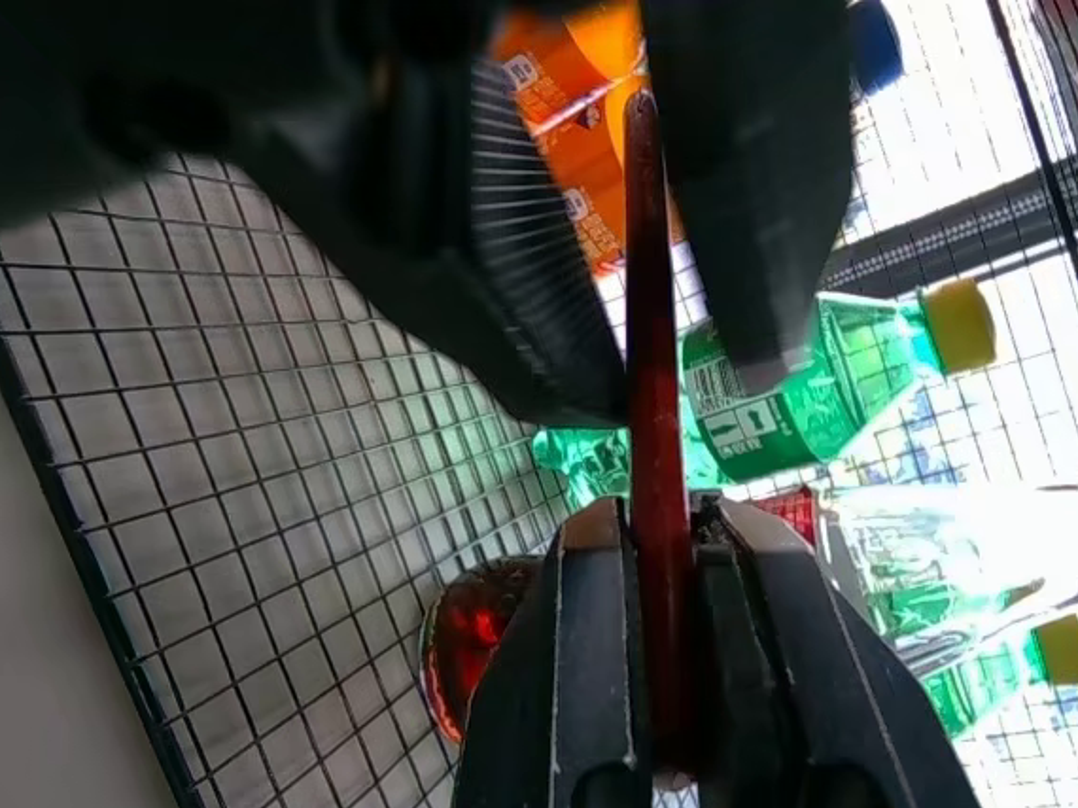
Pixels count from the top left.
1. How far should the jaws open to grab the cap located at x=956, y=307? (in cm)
Roughly 1.8 centimeters
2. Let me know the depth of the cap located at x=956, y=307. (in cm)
Roughly 22.8 centimeters
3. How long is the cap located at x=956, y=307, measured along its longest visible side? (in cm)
Roughly 2.8 centimeters
